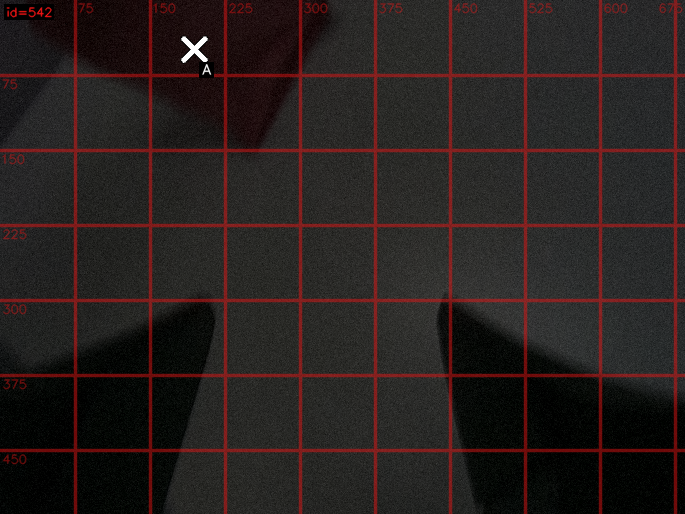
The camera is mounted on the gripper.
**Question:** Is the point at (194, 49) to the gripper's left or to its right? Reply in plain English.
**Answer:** Left, as far as I can tell.

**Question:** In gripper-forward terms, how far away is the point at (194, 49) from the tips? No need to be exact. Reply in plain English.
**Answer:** 34 cm in the pointing direction.

